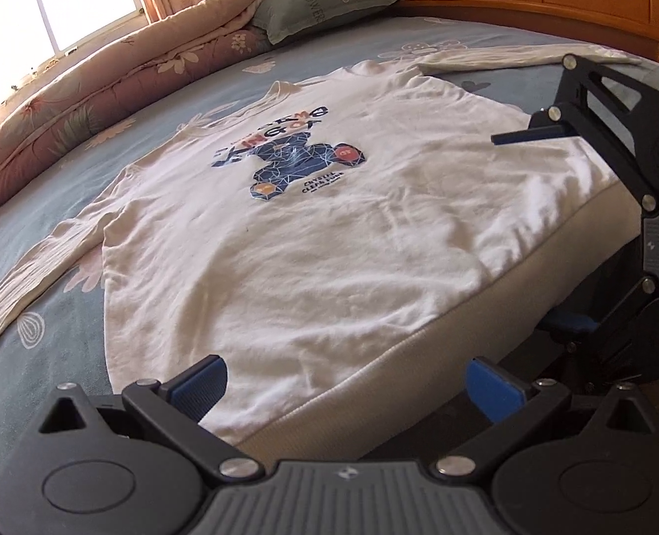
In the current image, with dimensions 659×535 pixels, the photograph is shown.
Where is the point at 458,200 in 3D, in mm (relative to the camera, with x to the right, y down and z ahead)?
(90, -47, 244)

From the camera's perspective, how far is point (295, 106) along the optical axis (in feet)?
1.499

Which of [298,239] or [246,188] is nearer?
[298,239]

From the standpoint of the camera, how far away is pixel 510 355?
0.612 feet

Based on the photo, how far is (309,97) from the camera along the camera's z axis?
0.468 metres

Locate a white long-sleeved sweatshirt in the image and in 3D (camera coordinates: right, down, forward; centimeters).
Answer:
[327, 245], at (-0.1, -1.4, 24.0)

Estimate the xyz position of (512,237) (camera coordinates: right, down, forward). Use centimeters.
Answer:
(10.8, -1.8, 20.0)

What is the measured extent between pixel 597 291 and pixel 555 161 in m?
0.115

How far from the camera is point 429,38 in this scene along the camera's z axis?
646 millimetres

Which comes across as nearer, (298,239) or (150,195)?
(298,239)

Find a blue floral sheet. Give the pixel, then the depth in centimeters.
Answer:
(55,334), 24.9 centimeters

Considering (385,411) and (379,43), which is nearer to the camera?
(385,411)

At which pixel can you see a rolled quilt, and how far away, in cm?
(79,102), 78.6 cm

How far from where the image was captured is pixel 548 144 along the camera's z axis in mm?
270

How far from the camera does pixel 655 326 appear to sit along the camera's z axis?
0.125 meters

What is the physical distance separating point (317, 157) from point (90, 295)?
0.241 meters

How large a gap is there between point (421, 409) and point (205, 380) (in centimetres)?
10.3

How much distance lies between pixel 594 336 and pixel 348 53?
0.697 meters

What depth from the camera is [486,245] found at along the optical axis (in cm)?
20.5

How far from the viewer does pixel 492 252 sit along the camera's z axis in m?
0.198
